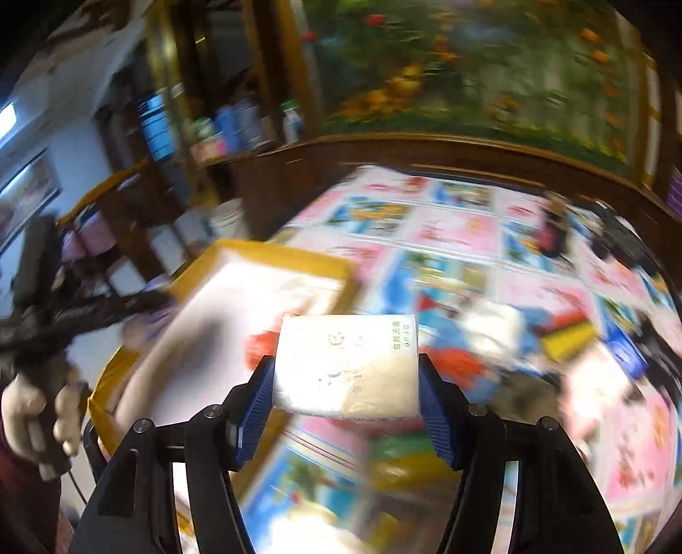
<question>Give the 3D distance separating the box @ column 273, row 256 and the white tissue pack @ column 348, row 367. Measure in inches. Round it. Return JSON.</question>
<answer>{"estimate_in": 11}</answer>
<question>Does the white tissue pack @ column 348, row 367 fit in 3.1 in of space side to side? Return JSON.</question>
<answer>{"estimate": true}</answer>
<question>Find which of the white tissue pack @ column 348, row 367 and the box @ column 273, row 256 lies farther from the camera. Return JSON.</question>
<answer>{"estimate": "box"}</answer>
